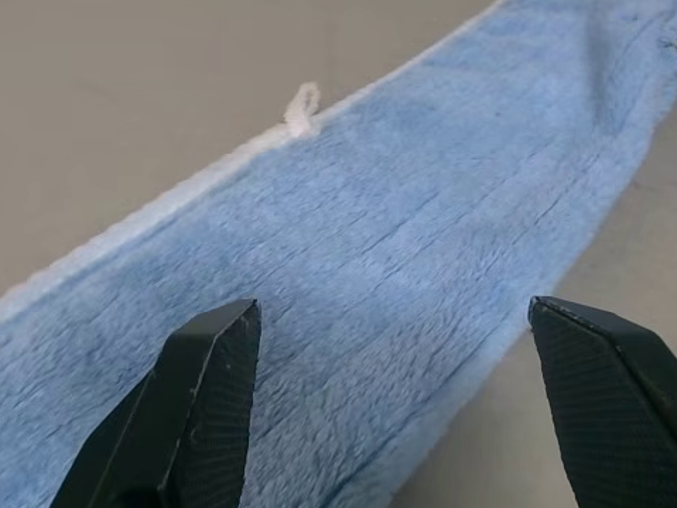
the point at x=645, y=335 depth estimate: 7.7 centimetres
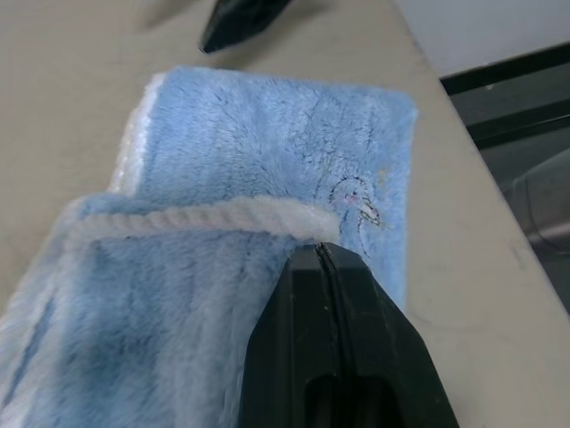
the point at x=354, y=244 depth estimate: 11.5 centimetres
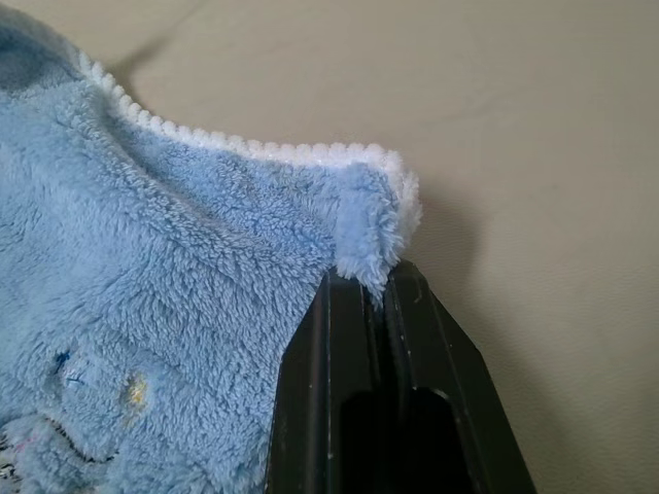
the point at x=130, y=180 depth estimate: 10.8 centimetres
